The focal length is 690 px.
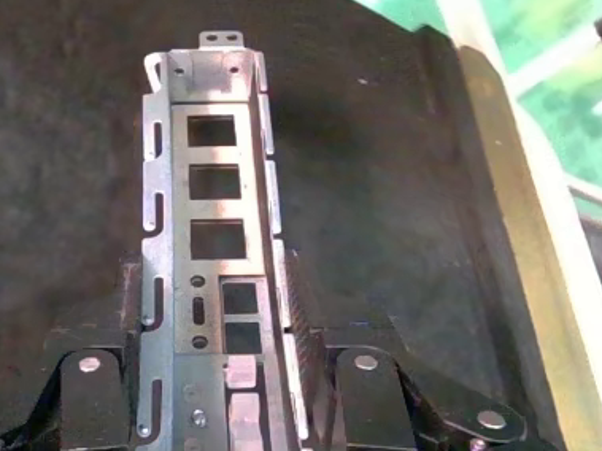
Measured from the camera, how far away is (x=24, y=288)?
0.521ft

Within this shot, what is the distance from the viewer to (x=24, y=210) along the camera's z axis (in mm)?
167

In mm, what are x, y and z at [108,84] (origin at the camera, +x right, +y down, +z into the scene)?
(-57, -42, 201)

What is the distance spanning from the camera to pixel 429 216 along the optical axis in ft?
0.929

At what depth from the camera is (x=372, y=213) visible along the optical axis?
261 mm

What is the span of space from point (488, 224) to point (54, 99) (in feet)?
0.636

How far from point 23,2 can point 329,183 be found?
118 millimetres

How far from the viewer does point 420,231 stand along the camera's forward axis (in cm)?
27.5

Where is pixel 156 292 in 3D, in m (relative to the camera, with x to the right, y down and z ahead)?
(-0.032, 0.015, 0.150)

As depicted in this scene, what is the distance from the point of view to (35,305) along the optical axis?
15.9 cm

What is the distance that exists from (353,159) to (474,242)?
67mm

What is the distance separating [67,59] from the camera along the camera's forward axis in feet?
0.635

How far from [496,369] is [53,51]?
198mm

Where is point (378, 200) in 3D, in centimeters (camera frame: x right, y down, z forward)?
(2.7, -0.9, 26.6)

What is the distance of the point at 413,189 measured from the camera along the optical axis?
28.4 centimetres

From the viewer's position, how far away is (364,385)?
115 mm
